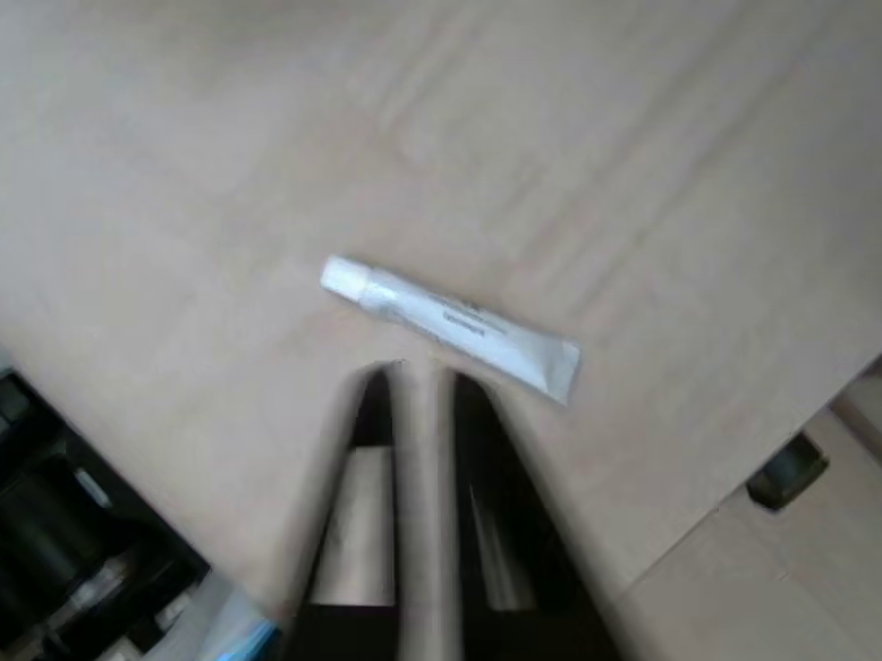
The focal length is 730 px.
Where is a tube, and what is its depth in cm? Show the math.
Location: (454, 325)
Opposite edges: (329, 258), (575, 377)
Apparent size = √((575 - 329)² + (377 - 258)²) = 273 px
True size ≈ 7.7 cm
Depth = focal length · true size / apparent size = 730 · 7.7 / 273 = 20.6 cm
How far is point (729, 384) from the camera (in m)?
0.21
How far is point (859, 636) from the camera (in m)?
0.98
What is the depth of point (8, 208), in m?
0.21
